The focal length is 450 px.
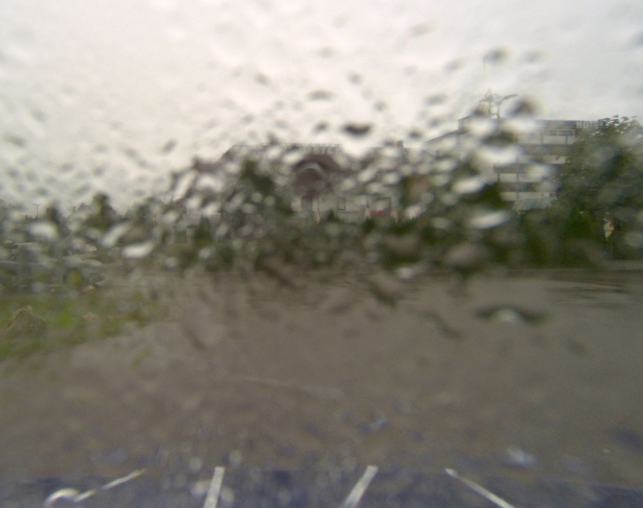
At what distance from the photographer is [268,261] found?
85.3ft

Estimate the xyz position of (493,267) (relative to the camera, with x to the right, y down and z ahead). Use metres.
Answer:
(8.51, 0.67, 26.37)

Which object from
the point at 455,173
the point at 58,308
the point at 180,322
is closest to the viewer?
the point at 180,322

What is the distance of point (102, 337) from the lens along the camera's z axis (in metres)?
7.45

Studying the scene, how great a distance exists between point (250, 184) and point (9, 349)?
2442cm

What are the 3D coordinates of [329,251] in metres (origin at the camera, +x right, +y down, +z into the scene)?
(0.10, -0.15, 26.11)

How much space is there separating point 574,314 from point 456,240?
1519cm

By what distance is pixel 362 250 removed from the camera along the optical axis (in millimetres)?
26138

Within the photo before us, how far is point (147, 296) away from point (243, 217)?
16966 millimetres

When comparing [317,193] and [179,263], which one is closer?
[179,263]

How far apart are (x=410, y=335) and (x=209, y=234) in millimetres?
31130

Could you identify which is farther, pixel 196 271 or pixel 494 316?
pixel 196 271

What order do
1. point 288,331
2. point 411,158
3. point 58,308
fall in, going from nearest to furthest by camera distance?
1. point 288,331
2. point 58,308
3. point 411,158

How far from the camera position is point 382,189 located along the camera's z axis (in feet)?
166

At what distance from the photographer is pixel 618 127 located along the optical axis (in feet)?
98.7

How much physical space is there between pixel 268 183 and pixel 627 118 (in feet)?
72.9

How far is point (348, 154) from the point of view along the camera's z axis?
5409 centimetres

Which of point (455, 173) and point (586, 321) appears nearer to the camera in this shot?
point (586, 321)

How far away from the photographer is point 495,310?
11815 millimetres

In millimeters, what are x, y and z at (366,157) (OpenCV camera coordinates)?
(4512, -11203, 54606)

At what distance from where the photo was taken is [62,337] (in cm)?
746

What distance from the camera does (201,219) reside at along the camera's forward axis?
130 feet

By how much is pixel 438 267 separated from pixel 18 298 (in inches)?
813
